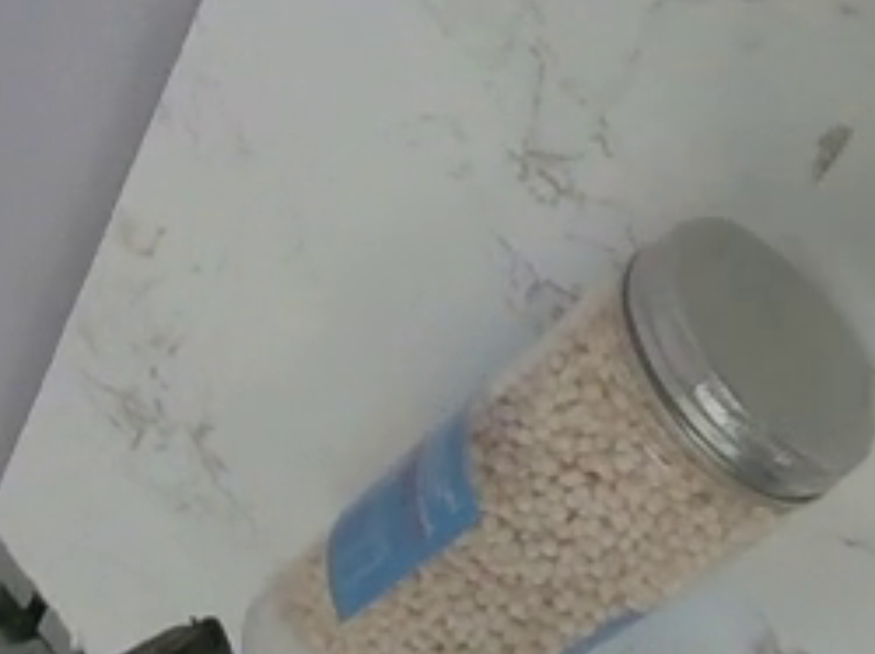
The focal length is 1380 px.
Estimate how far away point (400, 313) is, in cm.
34.9
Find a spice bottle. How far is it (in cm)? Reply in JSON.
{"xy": [698, 400], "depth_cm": 24.4}
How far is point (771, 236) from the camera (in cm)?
29.0
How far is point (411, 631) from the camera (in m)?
0.294
